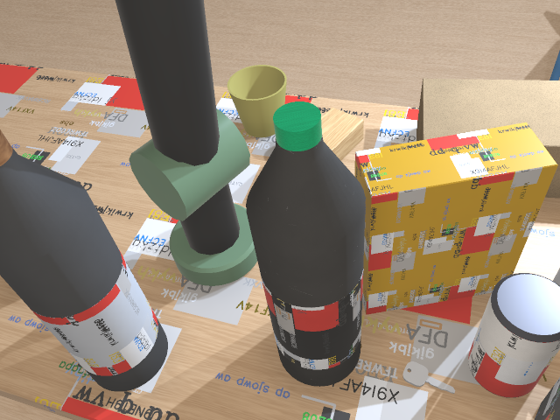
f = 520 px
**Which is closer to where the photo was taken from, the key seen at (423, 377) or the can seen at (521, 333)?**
The can.

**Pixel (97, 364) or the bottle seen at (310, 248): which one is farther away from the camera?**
Pixel (97, 364).

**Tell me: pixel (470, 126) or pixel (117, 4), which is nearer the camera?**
Pixel (117, 4).

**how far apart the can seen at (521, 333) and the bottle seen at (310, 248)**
19.7 centimeters.

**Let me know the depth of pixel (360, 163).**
45.6 centimeters.

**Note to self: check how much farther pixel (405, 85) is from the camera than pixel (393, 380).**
158.2 centimeters.

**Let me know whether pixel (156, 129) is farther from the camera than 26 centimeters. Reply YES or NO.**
YES.

